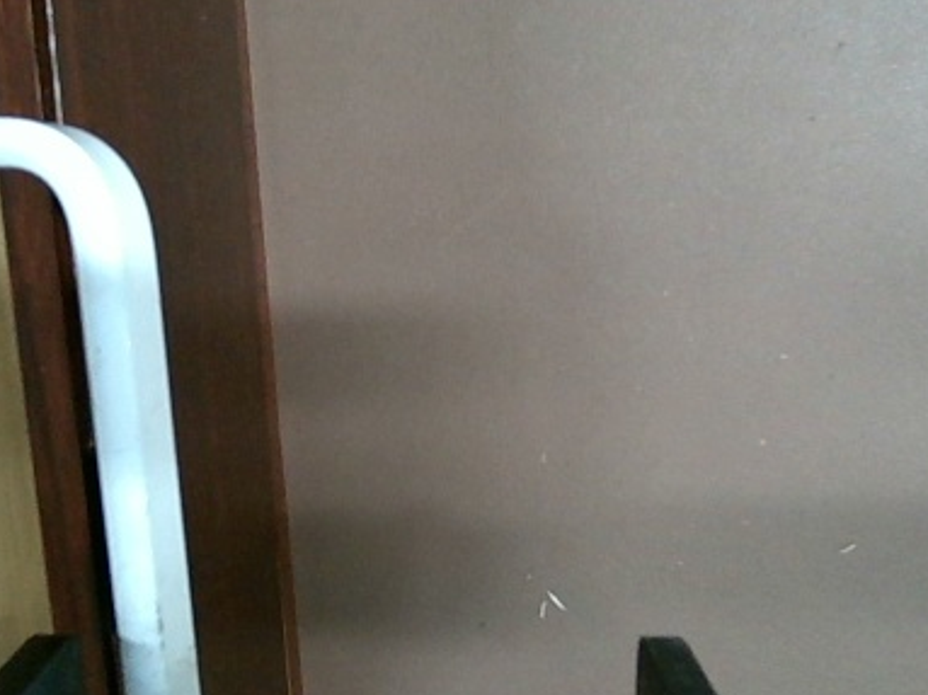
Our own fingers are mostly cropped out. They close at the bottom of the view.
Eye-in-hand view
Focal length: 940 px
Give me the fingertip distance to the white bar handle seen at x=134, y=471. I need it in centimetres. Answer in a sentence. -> The gap between the jaw tips and the white bar handle seen at x=134, y=471 is about 5.8cm.
